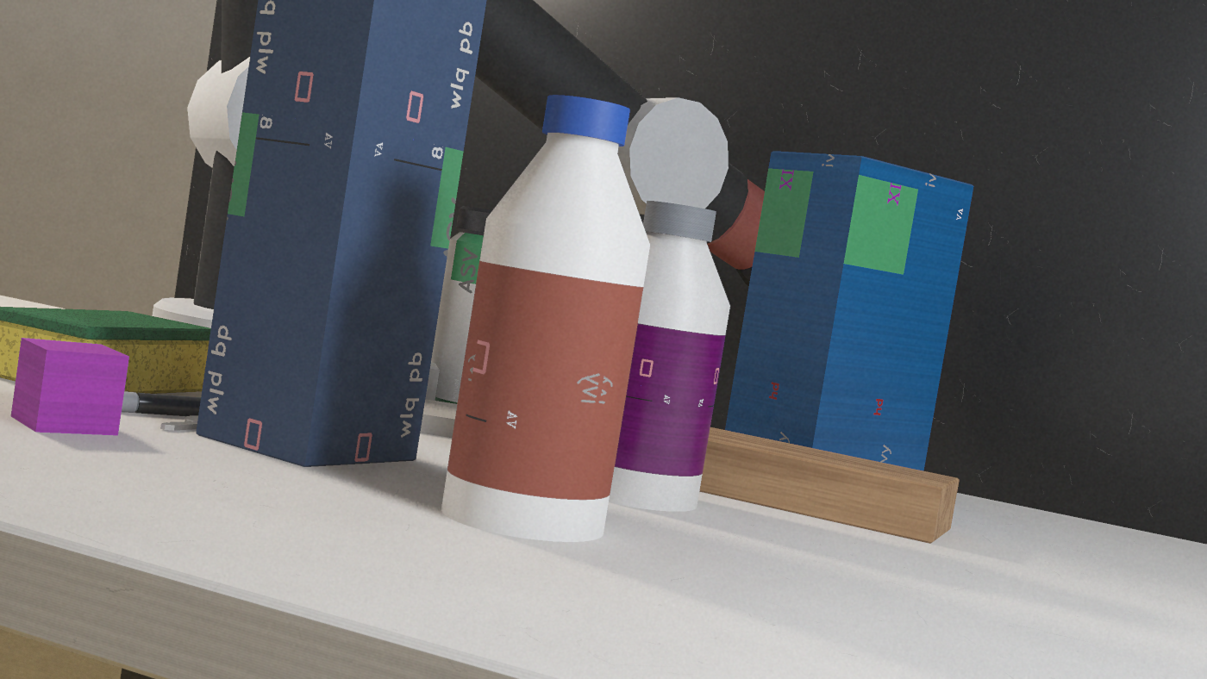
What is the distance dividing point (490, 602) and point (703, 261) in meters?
0.23

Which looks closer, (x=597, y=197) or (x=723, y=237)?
(x=597, y=197)

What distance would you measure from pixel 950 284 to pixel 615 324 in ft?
1.00

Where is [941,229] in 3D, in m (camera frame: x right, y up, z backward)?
(0.174, 0.057, -0.719)

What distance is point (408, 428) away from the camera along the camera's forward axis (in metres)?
0.59

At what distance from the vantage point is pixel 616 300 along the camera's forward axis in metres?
0.48

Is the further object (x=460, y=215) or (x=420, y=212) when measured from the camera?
(x=460, y=215)

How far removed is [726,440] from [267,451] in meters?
0.21

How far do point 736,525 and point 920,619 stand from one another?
0.423 ft

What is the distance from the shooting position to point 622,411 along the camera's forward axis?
50.1 centimetres

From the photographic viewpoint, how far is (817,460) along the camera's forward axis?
62.6 cm

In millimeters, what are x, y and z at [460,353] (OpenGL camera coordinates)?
(-80, -8, -785)

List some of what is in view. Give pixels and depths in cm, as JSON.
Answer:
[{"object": "box", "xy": [849, 306], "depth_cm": 68.4}, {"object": "bottle", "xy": [551, 337], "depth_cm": 47.6}]

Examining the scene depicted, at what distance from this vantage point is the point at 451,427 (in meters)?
0.69

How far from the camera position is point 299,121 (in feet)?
1.82

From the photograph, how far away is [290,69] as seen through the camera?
55.8 cm

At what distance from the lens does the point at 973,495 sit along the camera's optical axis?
1116mm

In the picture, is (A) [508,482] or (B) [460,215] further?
(B) [460,215]
